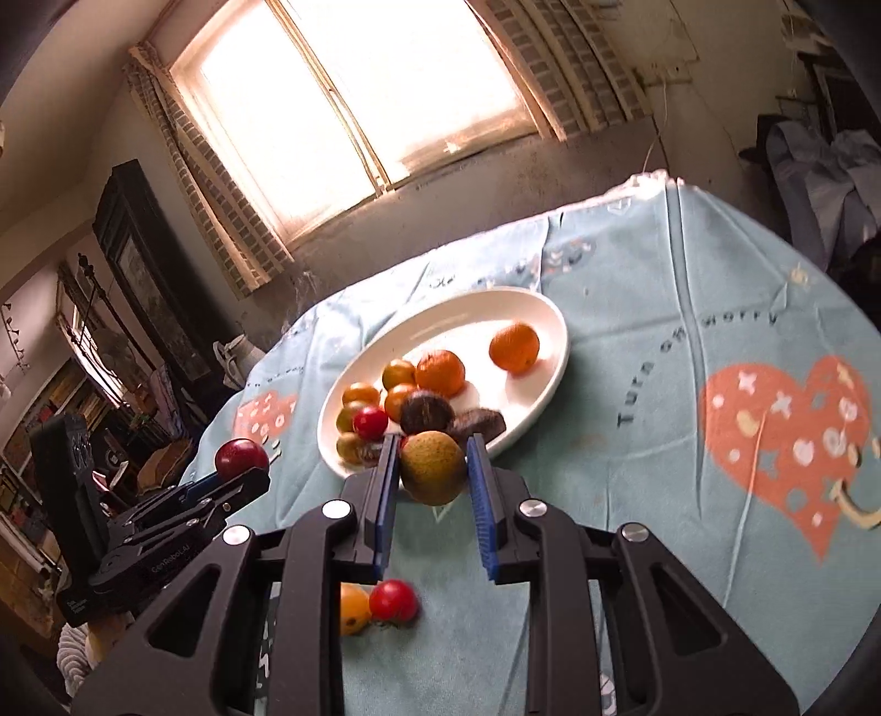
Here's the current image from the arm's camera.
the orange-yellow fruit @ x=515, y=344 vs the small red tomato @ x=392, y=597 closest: small red tomato
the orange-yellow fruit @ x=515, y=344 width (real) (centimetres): 4.2
